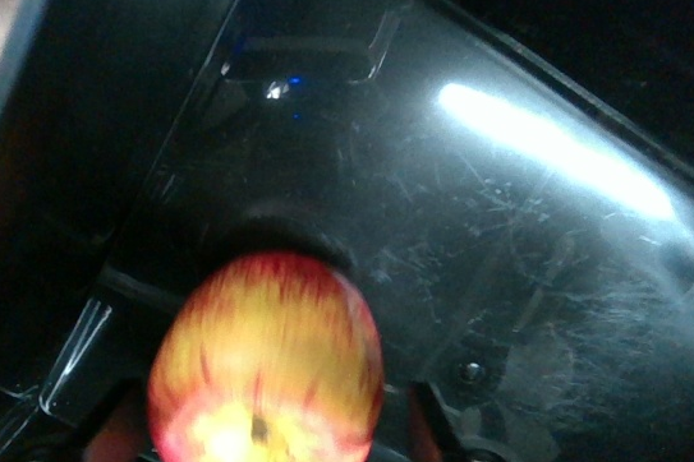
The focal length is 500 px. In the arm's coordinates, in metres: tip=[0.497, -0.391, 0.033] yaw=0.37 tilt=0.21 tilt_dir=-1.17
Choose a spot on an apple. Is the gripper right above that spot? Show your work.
Apple: pixel (266, 398)
Where the gripper would land: (274, 413)
Error right in the picture ≈ 0.001 m
Error up in the picture ≈ 0.030 m
Picture right, in the arm's axes = (cos(yaw), sin(yaw)) = (cos(0.37), sin(0.37)) = (0.932, 0.362)
Picture up, in the arm's axes = (-sin(yaw), cos(yaw)) = (-0.362, 0.932)
Move = error right × picture right + error up × picture up = 0.001 × (0.932, 0.362) + 0.030 × (-0.362, 0.932) = (-0.010, 0.028) m
Target = tip + move = (0.497, -0.391) + (-0.010, 0.028) = (0.487, -0.363) m
Length of the move = √((-0.010)² + 0.028²) = 0.030 m
Lined up (within 0.02 m)? 0.030 ≥ 0.02, so no
